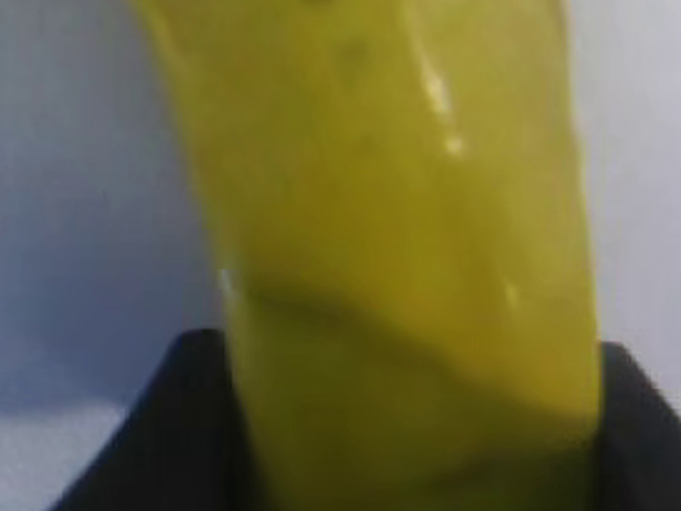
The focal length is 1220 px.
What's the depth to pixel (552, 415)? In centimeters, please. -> Its depth is about 9.8cm.
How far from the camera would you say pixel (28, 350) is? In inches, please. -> Roughly 4.8in from the viewpoint.
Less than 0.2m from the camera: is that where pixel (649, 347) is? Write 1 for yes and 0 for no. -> 1
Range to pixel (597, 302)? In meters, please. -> 0.136m.
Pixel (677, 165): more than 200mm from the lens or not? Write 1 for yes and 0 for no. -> 0
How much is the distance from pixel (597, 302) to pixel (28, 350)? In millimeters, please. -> approx 60mm
